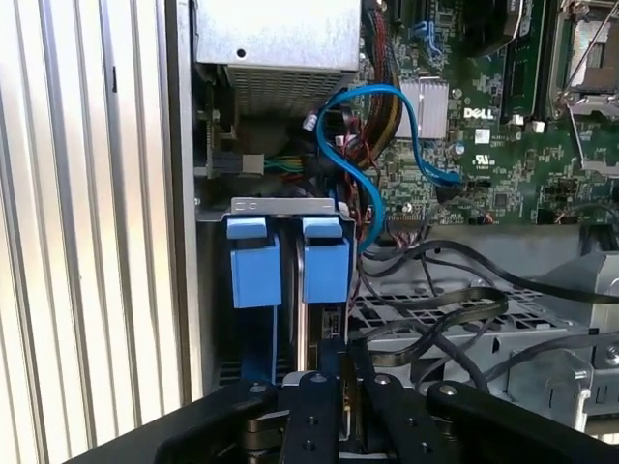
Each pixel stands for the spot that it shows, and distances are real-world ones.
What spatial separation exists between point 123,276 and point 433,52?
0.299 metres

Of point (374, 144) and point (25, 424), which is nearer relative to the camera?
point (374, 144)

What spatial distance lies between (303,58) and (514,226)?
283mm

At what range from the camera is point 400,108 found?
0.233 m

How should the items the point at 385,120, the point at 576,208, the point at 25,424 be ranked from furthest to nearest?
the point at 576,208 → the point at 25,424 → the point at 385,120

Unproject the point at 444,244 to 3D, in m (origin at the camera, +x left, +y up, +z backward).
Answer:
(-0.116, -0.006, -0.328)

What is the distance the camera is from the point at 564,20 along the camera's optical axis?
306 millimetres

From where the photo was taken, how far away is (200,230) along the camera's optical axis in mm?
153

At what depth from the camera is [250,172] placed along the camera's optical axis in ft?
0.686

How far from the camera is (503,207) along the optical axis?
32.9 cm

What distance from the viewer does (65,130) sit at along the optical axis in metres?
0.277

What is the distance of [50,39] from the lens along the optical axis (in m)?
0.266

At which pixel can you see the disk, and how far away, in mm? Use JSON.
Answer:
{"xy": [324, 266], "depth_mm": 169}

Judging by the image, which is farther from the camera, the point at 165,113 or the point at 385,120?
the point at 165,113

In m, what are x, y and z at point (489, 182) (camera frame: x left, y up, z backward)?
(-0.153, 0.046, -0.322)

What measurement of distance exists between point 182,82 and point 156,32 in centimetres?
18.4

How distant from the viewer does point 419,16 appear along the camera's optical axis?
0.943 ft

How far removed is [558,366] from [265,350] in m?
0.177
